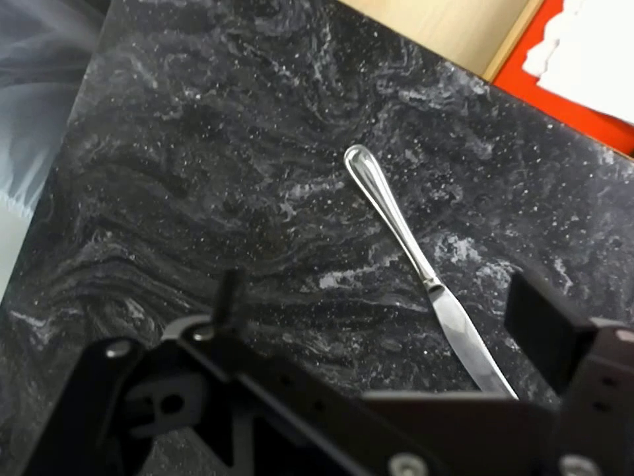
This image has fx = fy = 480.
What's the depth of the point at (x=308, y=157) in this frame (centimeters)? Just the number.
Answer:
35.1
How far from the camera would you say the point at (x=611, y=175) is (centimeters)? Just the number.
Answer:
31.1
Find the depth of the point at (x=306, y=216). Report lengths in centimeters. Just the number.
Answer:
36.1
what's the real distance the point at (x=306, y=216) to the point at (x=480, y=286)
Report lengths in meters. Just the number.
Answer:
0.132
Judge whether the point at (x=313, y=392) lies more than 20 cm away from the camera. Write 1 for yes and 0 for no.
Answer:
0
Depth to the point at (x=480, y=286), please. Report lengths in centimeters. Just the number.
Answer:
34.3
